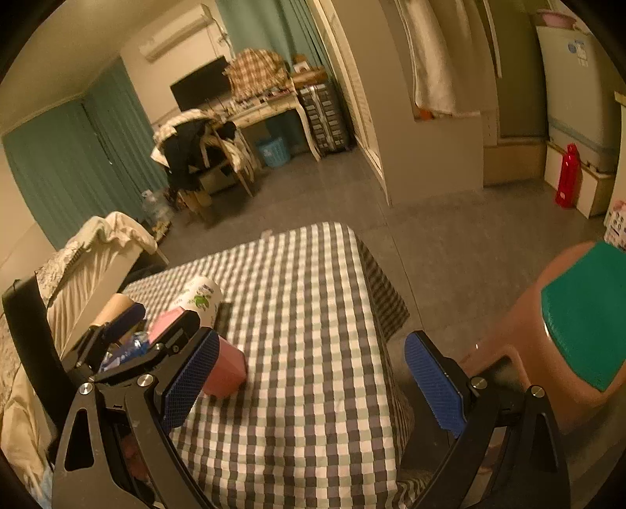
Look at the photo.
depth from camera for the spot at pixel x=228, y=126 Answer: Approximately 65.0 inches
Range to the spot at pixel x=307, y=262? Answer: Approximately 13.2 inches
camera to the spot at pixel x=421, y=215 distance pls Answer: Approximately 44.6 inches
Order the spot at pixel x=347, y=260 and the spot at pixel x=490, y=239 by distance to the camera: which is closest? Answer: The spot at pixel x=347, y=260
What is the distance between the camera and the spot at pixel x=386, y=109? Answer: Approximately 35.2 inches
Please report the distance between the lens and the spot at pixel x=241, y=81. Answer: Approximately 72.5 inches
